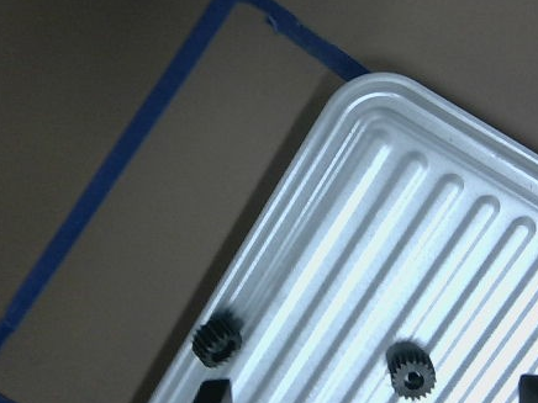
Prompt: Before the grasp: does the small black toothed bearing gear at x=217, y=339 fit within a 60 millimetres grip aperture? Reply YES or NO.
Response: YES

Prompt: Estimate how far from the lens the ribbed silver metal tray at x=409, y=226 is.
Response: The depth of the ribbed silver metal tray at x=409, y=226 is 272 millimetres.

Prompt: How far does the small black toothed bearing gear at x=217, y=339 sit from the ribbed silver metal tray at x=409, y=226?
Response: Measured in 3D, the distance from the ribbed silver metal tray at x=409, y=226 to the small black toothed bearing gear at x=217, y=339 is 103 millimetres.

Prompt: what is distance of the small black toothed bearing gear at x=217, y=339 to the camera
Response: The distance from the camera to the small black toothed bearing gear at x=217, y=339 is 265 millimetres.

